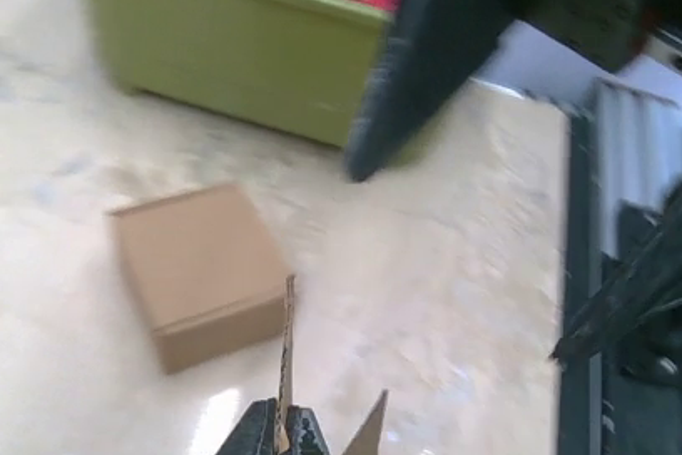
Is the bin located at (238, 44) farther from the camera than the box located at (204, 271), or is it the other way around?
Looks like the bin.
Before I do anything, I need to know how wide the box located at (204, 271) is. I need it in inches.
It's about 4.2 inches across.
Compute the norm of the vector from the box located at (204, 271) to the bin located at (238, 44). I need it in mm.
Looks like 203 millimeters.
